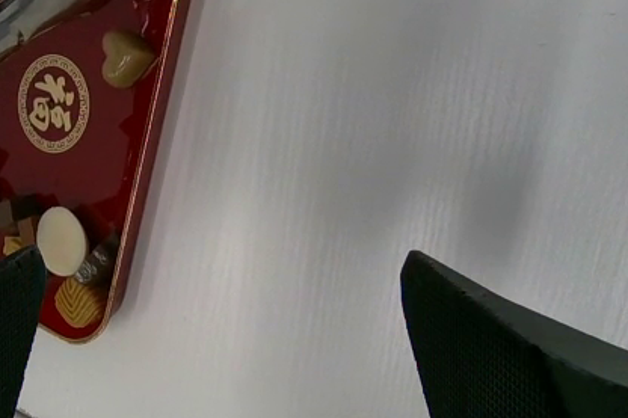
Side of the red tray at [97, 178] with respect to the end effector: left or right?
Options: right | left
left
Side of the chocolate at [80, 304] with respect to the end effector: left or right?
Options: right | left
left
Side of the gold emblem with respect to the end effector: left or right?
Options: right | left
left
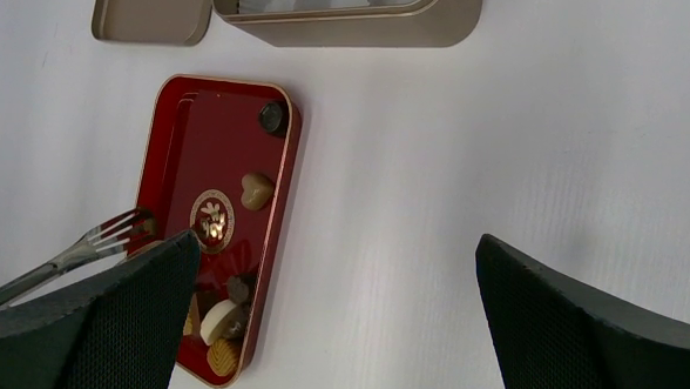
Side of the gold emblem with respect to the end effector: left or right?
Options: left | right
left
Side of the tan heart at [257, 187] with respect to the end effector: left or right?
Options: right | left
left
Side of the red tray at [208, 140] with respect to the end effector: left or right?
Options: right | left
left
